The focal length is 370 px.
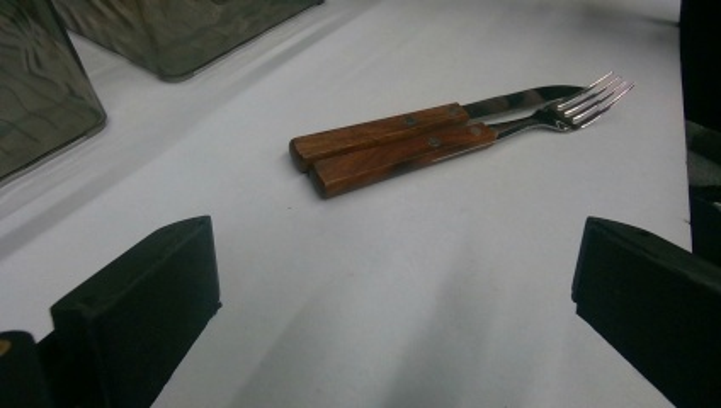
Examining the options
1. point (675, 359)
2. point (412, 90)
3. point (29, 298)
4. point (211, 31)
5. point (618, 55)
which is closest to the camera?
point (675, 359)

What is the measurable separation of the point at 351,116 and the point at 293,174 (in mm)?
53

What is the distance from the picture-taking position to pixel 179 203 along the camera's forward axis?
0.496 ft

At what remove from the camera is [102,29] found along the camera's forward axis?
0.20 meters

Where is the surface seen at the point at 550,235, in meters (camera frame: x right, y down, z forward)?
(0.085, 0.014, 0.166)

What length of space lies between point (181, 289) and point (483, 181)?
149 mm

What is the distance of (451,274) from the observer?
0.482 feet

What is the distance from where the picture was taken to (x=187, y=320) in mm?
74

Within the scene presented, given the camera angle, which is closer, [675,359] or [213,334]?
[675,359]

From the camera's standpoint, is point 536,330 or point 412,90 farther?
point 412,90

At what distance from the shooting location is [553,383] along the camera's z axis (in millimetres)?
126

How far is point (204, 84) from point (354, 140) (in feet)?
0.31

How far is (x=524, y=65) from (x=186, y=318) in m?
0.27

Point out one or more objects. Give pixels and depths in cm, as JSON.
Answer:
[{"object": "wooden-handled knife", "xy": [383, 131], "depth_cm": 17.8}]

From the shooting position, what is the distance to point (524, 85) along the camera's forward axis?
0.797 ft

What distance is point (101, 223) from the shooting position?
0.461ft

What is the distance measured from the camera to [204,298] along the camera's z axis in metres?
0.08

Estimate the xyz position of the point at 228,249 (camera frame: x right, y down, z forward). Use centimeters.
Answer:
(-5.1, 1.7, 14.1)
